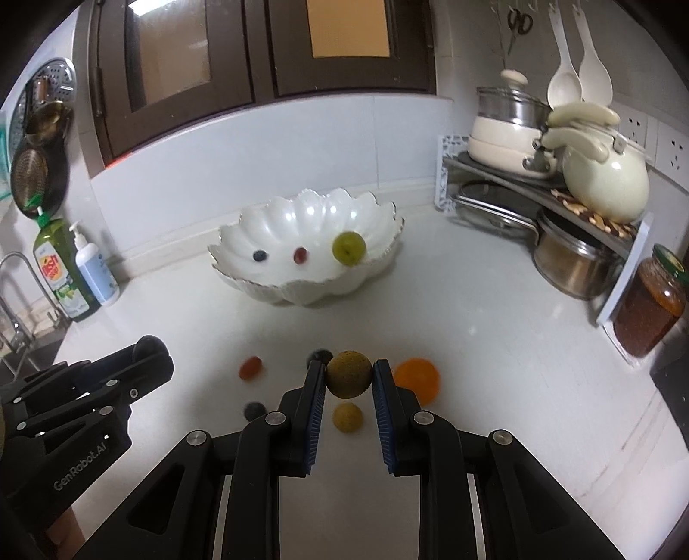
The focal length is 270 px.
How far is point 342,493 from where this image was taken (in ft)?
0.551

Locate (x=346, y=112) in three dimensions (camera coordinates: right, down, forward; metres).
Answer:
(-0.005, -0.335, 0.403)

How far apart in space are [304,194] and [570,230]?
453 millimetres

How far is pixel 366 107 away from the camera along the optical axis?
0.404 metres

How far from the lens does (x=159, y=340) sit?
5.30 inches

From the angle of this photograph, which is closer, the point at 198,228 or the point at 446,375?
the point at 446,375

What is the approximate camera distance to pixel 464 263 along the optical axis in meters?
0.384

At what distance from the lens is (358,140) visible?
0.445 metres

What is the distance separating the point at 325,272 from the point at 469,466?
1.101 ft

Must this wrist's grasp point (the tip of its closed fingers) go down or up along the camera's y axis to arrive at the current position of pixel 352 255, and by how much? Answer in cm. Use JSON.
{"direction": "up", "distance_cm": 9.1}

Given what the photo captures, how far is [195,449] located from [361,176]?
52.7 centimetres

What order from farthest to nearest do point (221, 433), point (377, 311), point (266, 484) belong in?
point (377, 311) > point (221, 433) > point (266, 484)

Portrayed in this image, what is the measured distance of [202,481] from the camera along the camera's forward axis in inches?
1.86

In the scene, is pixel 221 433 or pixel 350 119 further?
pixel 350 119

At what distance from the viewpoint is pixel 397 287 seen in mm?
351

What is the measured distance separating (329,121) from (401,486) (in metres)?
0.530

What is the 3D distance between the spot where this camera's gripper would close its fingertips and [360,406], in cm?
12.1

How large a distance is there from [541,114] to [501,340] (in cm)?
36.1

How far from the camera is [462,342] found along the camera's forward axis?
0.274m

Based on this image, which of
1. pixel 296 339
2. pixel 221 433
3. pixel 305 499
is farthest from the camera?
pixel 296 339

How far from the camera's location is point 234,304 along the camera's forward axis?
351mm

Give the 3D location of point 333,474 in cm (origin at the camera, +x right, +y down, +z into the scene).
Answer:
(-1.3, 14.6, 18.2)

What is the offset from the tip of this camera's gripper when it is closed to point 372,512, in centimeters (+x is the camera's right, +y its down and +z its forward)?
(1.7, 13.1, 2.4)

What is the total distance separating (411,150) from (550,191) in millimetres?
296

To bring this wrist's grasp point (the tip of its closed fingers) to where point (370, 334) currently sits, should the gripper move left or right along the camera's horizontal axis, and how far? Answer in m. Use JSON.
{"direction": "right", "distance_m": 0.023}

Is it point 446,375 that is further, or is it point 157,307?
point 157,307

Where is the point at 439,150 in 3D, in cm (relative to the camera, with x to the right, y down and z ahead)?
(17.1, -27.6, 43.0)
